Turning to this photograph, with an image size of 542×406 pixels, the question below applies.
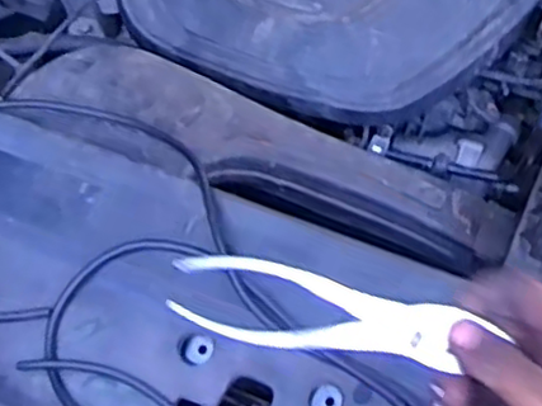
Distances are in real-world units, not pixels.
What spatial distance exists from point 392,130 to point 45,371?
0.451 meters

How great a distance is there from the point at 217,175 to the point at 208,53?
0.176m

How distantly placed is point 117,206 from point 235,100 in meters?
0.172

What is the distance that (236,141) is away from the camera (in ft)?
2.363

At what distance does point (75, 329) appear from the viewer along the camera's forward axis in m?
0.626

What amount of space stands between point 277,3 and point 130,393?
42.1cm

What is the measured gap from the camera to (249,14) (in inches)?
32.76

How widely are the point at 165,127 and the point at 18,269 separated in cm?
16.8

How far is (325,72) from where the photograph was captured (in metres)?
0.818

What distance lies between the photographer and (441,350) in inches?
16.63

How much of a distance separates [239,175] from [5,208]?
0.195 meters

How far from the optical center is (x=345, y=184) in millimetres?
760

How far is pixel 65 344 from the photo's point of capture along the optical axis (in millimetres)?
622

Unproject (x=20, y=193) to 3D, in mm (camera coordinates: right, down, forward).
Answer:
(-199, -7, 670)

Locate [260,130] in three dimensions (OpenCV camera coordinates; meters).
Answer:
(-0.008, -0.066, 0.745)

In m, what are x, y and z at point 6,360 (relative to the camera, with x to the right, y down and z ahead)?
(-0.192, 0.116, 0.614)

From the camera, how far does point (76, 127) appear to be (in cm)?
71.9

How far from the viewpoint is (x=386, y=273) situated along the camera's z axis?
0.593 m

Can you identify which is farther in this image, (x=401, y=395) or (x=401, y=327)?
(x=401, y=395)
